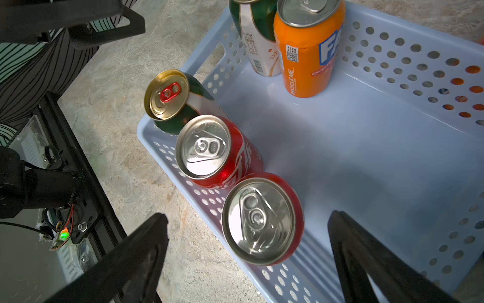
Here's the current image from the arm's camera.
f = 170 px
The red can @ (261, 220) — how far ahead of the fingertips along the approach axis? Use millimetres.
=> Approx. 27 mm
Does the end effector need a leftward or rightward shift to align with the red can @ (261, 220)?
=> Right
